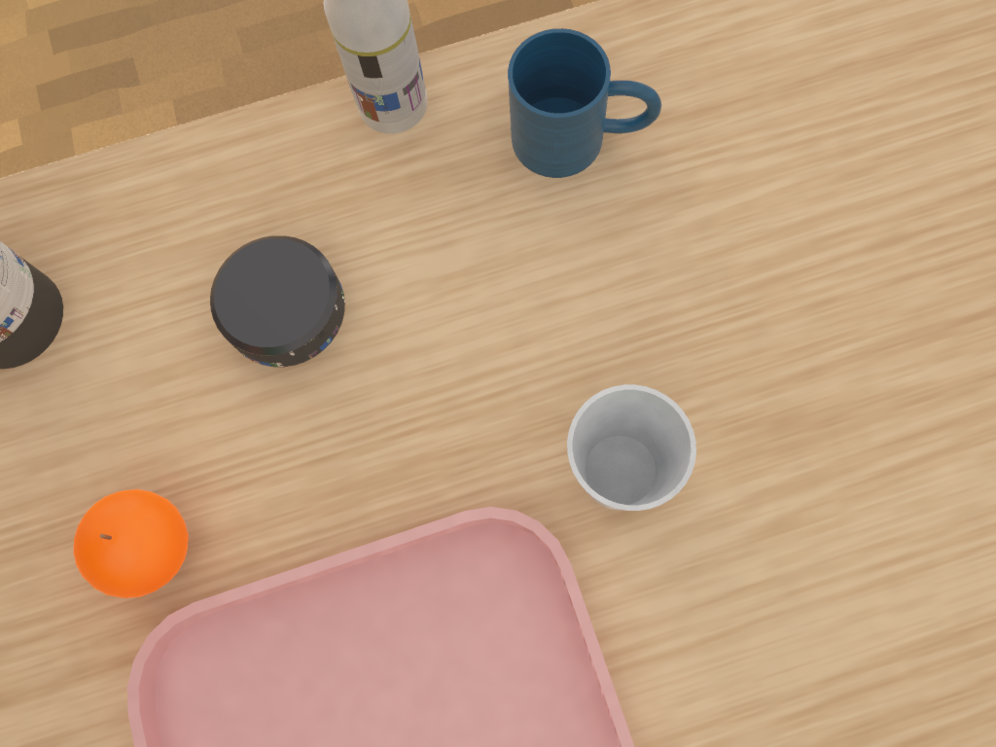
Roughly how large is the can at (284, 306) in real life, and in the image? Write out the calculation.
Real size: about 8.8 cm
Opposite edges: (231, 254), (325, 347)
Size in pixels = sqrt((325 - 231)^2 + (347 - 254)^2) = 132 px
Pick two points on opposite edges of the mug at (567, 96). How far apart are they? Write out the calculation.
Real size: about 8.9 cm
Opposite edges: (527, 38), (601, 146)
Size in pixels = sqrt((601 - 527)^2 + (146 - 38)^2) = 131 px
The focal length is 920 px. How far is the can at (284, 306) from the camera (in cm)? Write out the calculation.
Depth = focal length * real size / size in pixels = 920 * 8.8 / 132 = 61.3 cm
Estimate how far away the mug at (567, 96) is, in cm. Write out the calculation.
Depth = focal length * real size / size in pixels = 920 * 8.9 / 131 = 62.5 cm
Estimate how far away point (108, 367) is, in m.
0.631
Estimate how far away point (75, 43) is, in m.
1.558
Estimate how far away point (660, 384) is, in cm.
61.1
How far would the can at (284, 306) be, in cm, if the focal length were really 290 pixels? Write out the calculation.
Depth = focal length * real size / size in pixels = 290 * 8.8 / 132 = 19.3 cm
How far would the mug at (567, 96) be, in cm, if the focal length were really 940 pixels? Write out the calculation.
Depth = focal length * real size / size in pixels = 940 * 8.9 / 131 = 63.9 cm
